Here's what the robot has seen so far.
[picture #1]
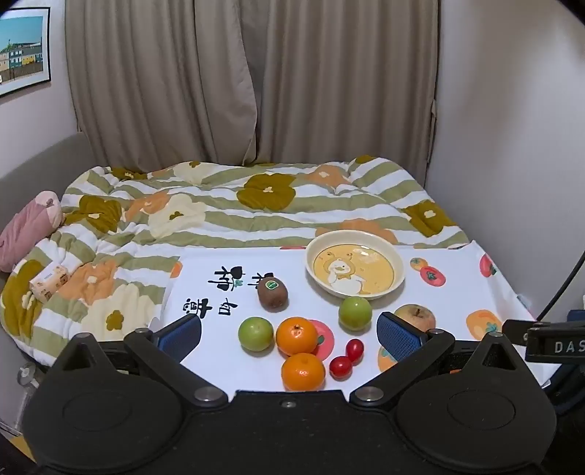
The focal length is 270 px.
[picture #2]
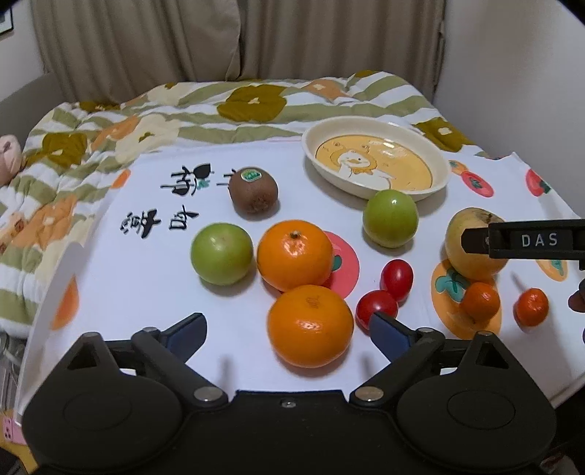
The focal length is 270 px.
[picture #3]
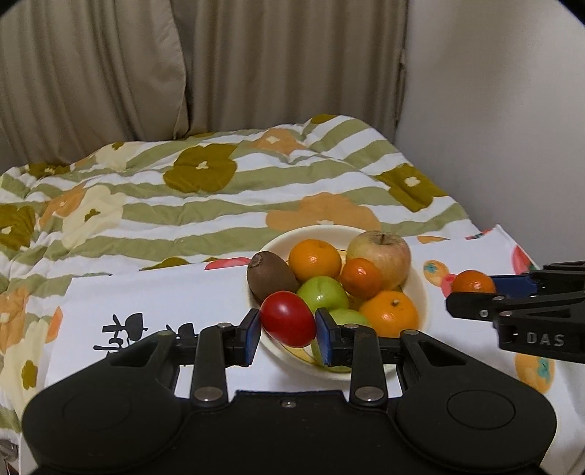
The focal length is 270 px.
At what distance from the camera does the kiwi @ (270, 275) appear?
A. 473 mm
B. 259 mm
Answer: B.
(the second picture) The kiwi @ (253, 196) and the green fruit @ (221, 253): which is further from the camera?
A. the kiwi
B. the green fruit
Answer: A.
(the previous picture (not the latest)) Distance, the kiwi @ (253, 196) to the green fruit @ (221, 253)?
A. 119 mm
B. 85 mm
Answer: B.
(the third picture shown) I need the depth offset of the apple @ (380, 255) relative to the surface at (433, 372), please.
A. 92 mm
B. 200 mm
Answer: B.
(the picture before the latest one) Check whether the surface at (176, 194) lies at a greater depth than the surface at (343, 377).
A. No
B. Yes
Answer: B.
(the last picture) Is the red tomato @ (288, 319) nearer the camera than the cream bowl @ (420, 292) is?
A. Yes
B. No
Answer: A.
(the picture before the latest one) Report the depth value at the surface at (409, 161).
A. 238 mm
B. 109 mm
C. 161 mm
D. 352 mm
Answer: D.
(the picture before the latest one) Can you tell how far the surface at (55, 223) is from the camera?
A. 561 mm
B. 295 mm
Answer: A.
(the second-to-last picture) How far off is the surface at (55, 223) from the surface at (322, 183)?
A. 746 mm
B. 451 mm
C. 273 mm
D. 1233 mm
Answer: A.
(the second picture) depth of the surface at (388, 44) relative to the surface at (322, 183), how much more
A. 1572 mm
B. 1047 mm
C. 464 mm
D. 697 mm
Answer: D.
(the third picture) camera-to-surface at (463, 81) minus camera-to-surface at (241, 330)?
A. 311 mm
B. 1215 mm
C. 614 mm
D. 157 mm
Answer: C.
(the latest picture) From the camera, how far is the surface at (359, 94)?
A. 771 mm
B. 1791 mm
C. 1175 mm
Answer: C.
